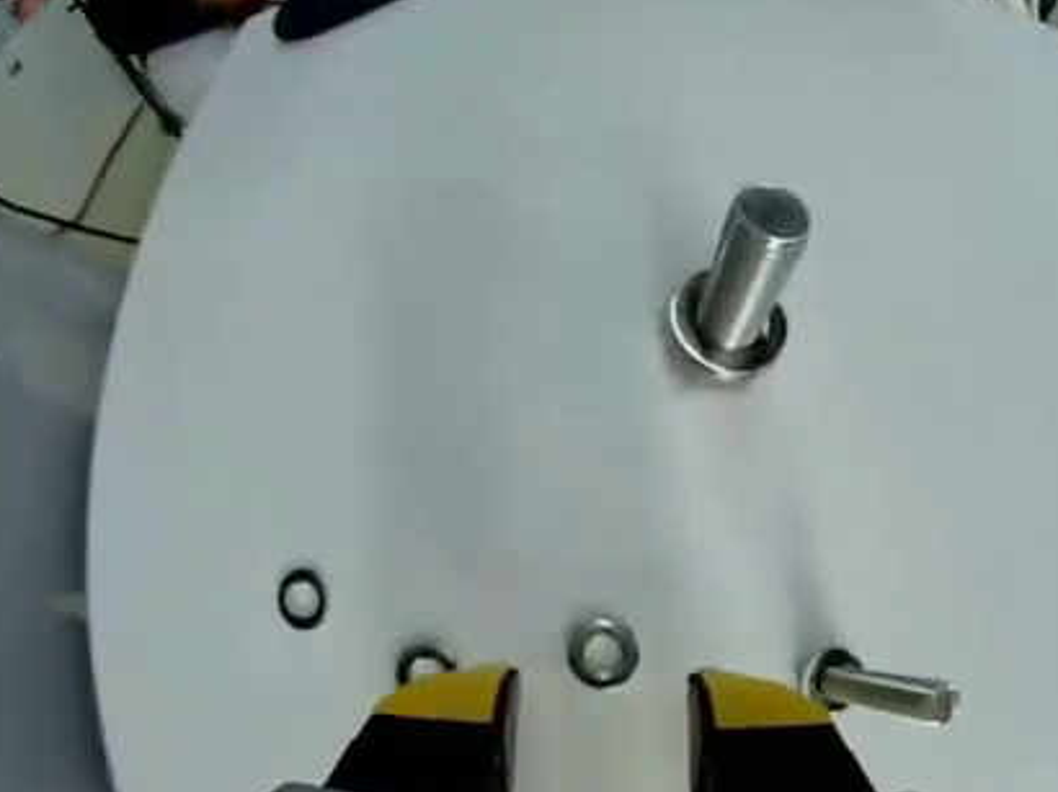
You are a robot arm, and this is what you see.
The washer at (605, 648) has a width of 19 millimetres.
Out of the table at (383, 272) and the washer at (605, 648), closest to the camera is the washer.
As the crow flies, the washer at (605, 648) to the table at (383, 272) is 145 millimetres.
